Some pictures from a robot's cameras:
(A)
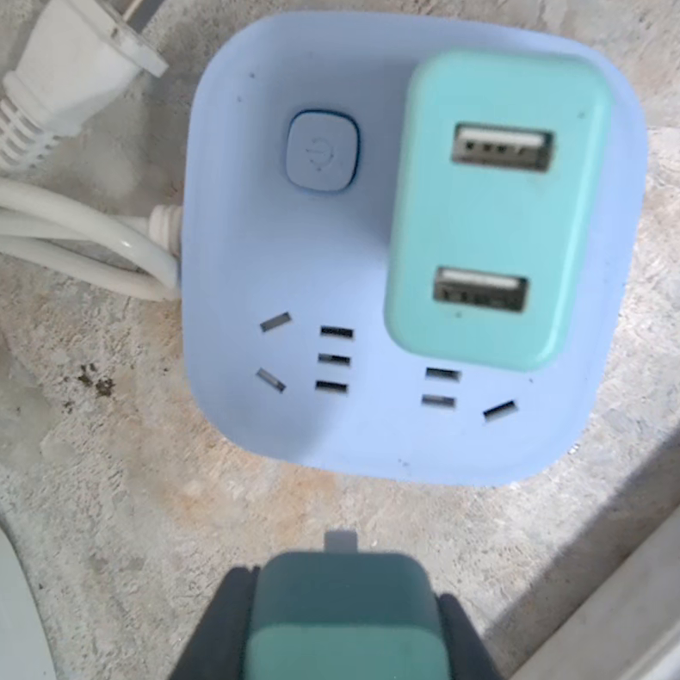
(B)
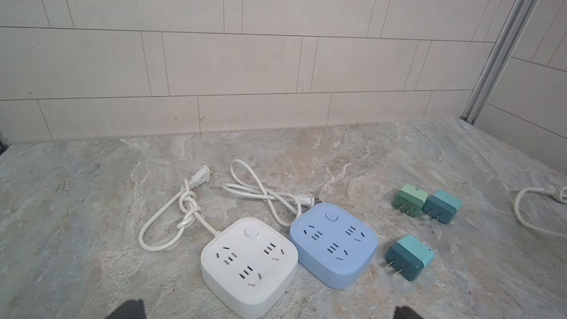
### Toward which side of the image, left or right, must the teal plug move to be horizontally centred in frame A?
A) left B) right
A

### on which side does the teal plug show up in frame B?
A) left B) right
B

